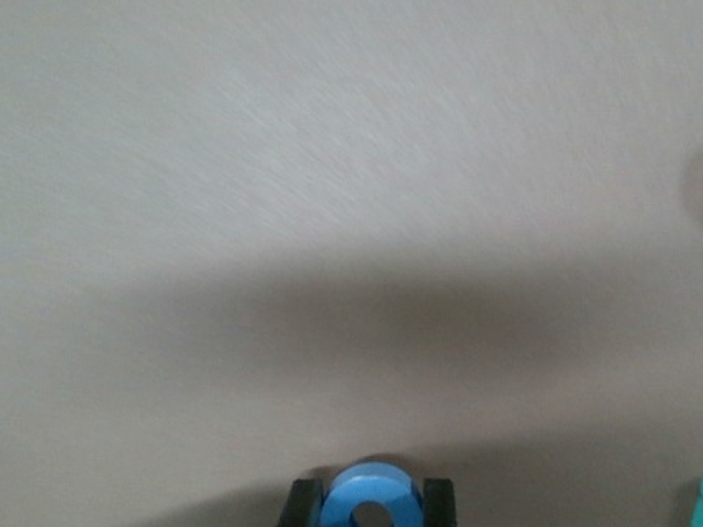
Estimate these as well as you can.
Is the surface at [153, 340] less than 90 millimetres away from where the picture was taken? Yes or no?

no

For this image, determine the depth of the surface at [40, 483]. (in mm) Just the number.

170

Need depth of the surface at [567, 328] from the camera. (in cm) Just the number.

16.1

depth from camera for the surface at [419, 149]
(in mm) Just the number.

160

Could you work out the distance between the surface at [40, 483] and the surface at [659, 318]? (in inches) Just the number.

6.5

